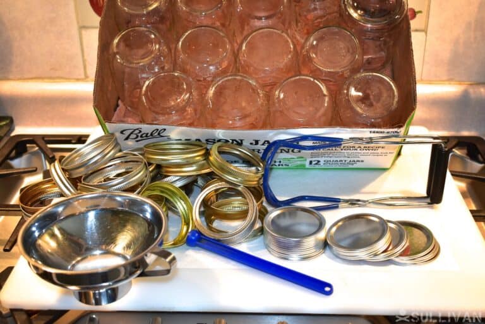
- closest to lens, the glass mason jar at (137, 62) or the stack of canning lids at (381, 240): The stack of canning lids.
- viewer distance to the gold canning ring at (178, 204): 90.0cm.
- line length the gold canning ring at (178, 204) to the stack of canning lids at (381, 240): 22.6cm.
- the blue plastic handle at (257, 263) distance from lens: 84.7cm.
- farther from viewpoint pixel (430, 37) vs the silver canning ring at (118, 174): Pixel (430, 37).
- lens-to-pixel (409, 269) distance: 85.0cm.
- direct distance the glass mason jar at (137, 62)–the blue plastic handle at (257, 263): 31.2cm.
